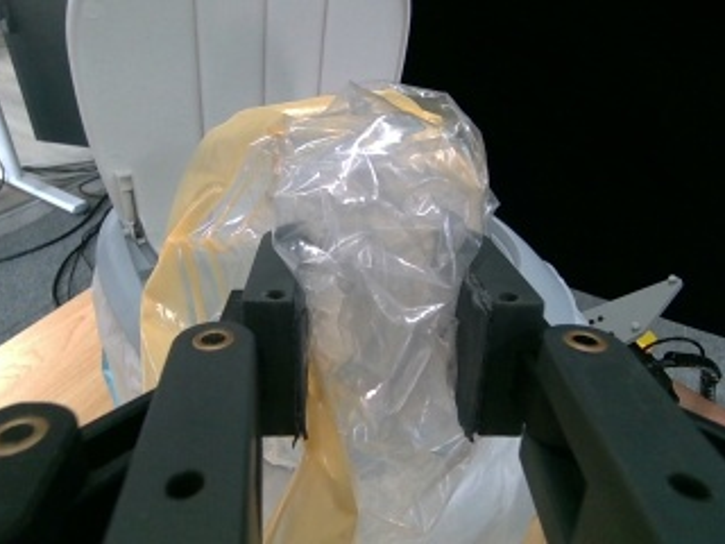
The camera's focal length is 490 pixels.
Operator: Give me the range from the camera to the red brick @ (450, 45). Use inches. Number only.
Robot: Can't see any red brick
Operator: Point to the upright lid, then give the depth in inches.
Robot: (234, 66), 8.5 inches
